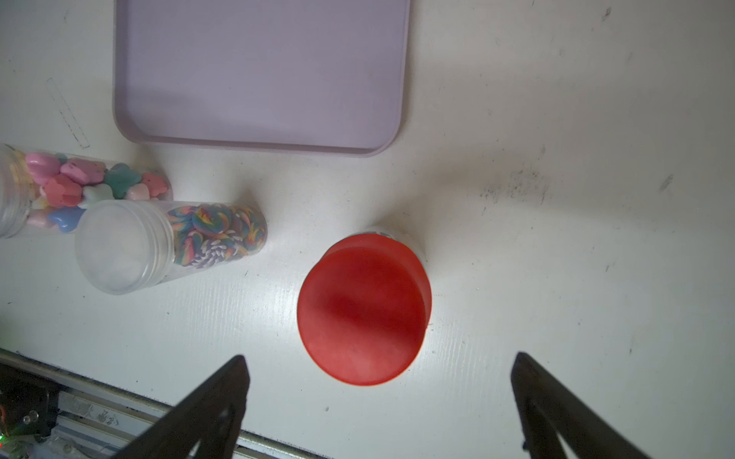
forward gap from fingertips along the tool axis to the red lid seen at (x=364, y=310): 3.2 centimetres
